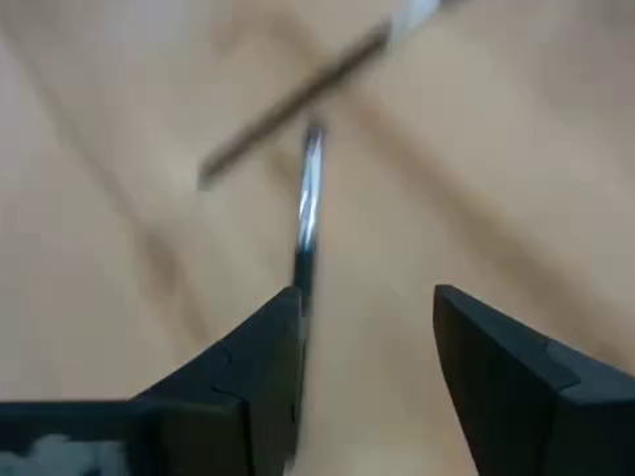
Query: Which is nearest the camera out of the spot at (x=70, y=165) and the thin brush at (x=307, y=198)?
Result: The thin brush at (x=307, y=198) is closest.
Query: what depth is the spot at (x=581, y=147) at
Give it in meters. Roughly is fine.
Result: Somewhere near 0.15 m.
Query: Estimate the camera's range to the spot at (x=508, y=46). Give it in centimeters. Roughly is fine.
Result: It's 17 cm away.
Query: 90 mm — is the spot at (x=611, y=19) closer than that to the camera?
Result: No
